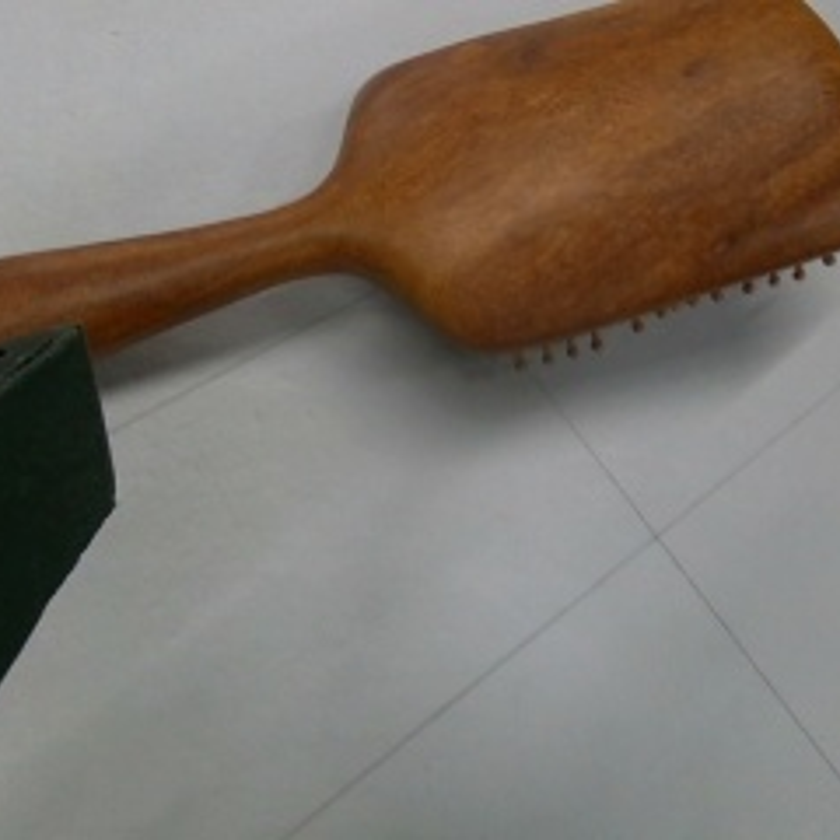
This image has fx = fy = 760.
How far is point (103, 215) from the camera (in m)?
0.191
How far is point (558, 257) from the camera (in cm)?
16.4
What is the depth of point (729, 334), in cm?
21.5
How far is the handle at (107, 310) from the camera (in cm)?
16.6
